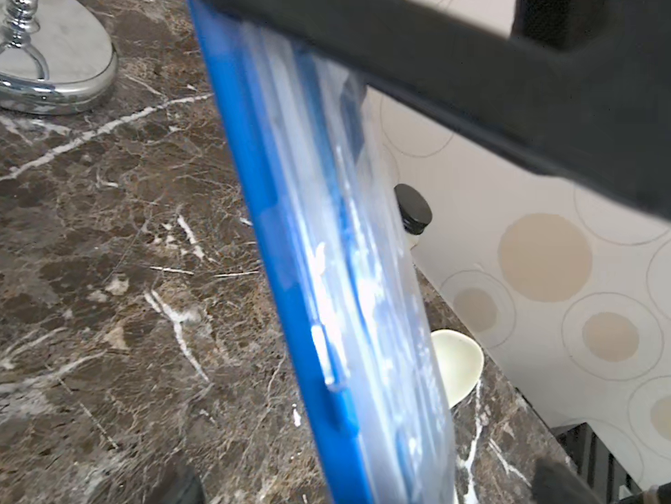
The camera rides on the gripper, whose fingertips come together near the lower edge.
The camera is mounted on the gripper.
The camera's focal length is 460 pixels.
For the jaws to reach the blue-lidded case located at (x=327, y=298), they need to travel 1 cm to the left, 4 cm up and 0 cm forward.
